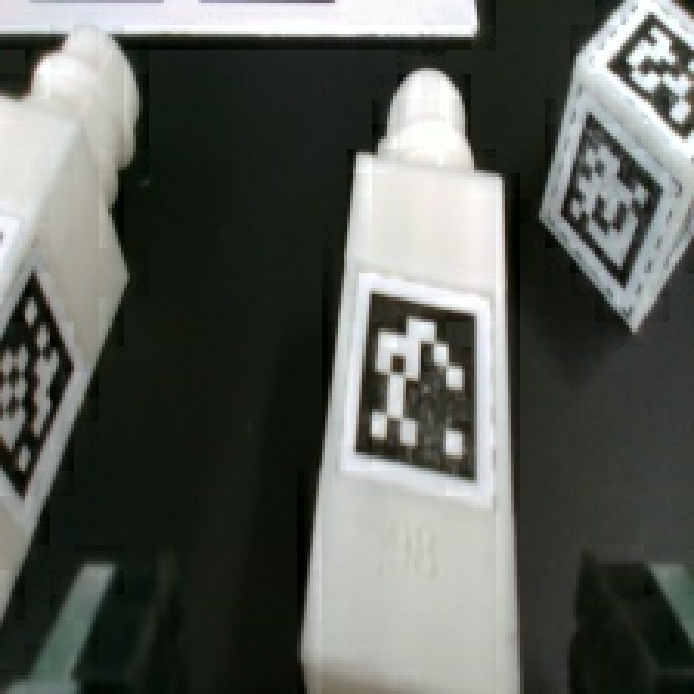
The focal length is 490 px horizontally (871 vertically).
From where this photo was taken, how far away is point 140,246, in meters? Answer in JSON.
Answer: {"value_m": 0.136}
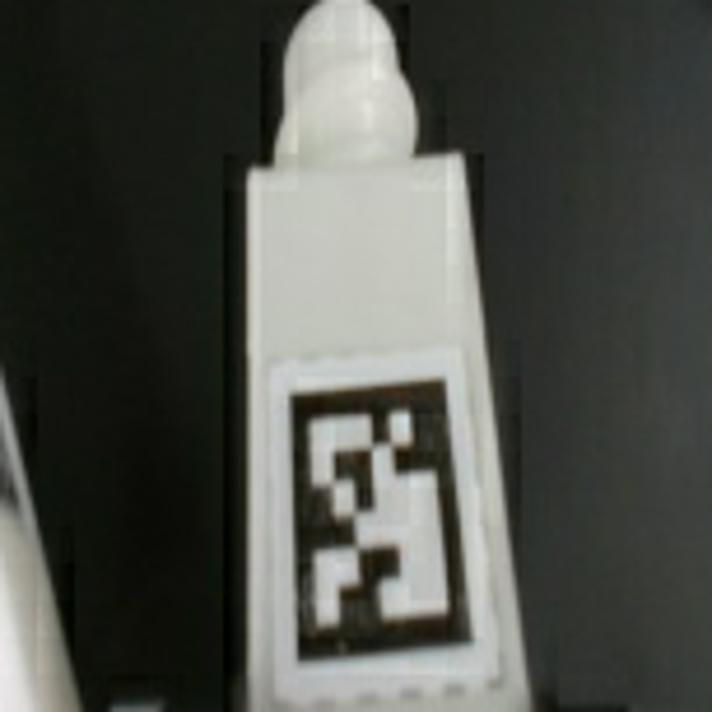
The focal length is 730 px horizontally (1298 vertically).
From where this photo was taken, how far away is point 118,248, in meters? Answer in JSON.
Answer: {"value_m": 0.179}
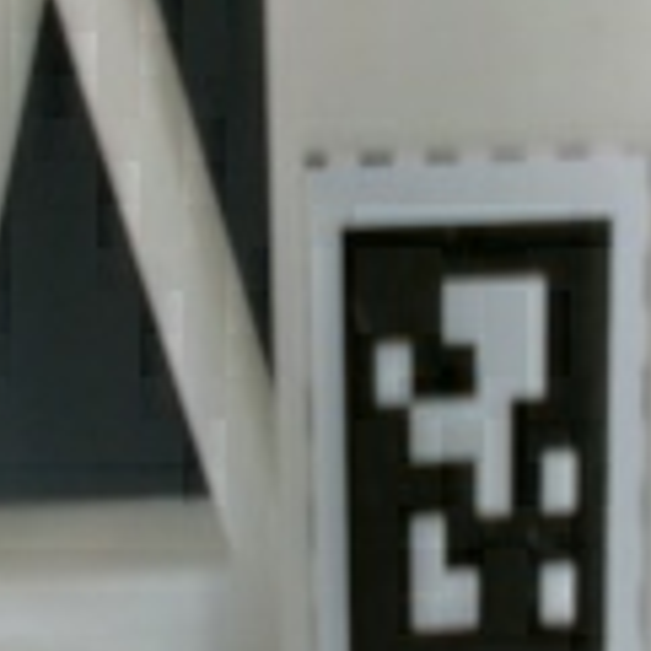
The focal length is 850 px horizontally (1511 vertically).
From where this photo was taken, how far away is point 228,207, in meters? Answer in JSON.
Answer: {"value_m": 0.192}
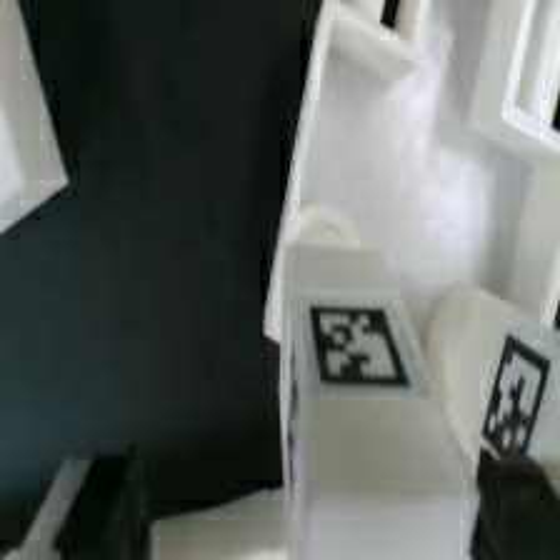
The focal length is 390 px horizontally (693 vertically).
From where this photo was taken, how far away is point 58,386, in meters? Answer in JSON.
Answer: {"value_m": 0.172}
